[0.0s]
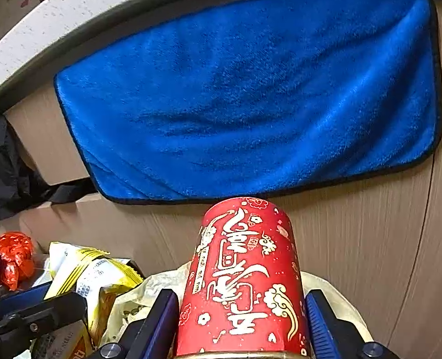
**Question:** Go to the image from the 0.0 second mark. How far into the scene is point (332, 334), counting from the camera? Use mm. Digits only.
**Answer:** 75

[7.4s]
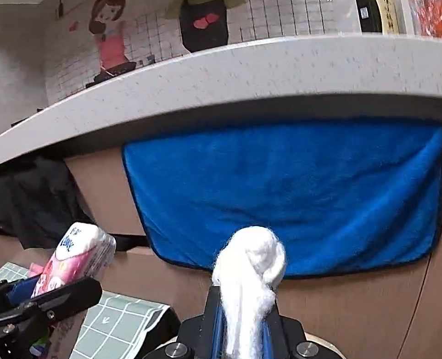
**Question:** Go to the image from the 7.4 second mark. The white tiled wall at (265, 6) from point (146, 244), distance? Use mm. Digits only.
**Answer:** 727

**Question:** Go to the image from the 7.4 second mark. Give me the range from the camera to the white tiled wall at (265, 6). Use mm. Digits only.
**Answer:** 720

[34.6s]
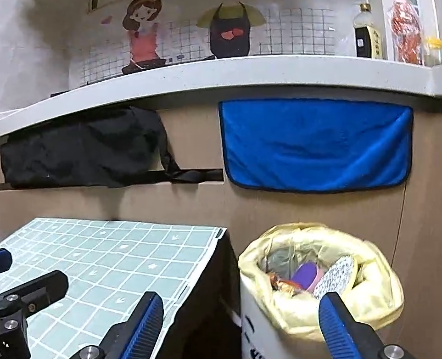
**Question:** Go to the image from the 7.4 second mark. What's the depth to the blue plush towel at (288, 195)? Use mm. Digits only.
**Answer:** 276

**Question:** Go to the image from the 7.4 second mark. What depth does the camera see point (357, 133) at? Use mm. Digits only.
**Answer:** 235

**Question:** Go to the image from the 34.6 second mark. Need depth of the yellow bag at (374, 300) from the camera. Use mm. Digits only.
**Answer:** 310

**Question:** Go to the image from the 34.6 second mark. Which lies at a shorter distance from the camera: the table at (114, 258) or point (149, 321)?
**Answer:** point (149, 321)

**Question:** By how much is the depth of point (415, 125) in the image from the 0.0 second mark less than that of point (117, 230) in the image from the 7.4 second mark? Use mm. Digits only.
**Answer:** 209

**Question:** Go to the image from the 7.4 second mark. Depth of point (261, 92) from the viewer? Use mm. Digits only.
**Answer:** 242

